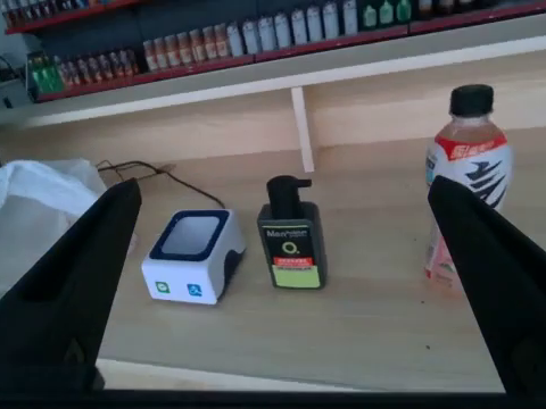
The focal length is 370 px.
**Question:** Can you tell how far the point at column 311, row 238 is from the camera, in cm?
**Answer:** The point at column 311, row 238 sits about 37.7 centimeters away.

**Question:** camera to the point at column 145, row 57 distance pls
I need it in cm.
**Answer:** Roughly 218.1 centimeters from the viewpoint.

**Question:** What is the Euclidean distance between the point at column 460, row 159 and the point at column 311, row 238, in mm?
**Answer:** Estimated: 152 millimeters.

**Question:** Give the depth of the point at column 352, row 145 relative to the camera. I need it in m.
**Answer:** Approximately 0.704 meters.

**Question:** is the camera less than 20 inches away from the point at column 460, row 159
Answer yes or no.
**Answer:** Yes.

